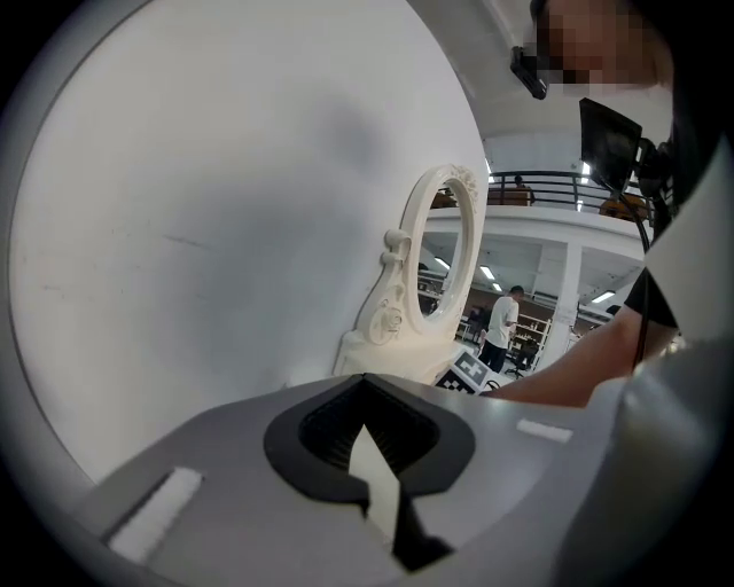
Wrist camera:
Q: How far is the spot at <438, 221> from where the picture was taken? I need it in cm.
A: Looking through the camera, the spot at <438, 221> is about 312.4 cm away.
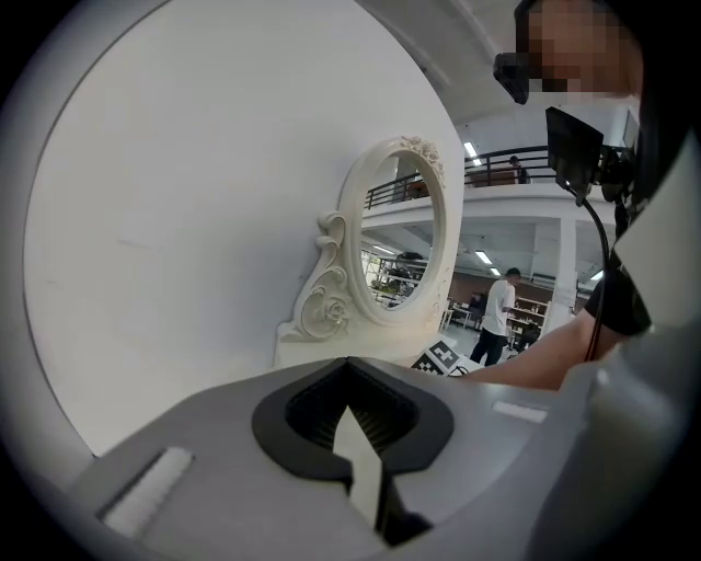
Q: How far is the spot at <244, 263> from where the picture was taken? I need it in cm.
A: Looking through the camera, the spot at <244, 263> is about 32.9 cm away.
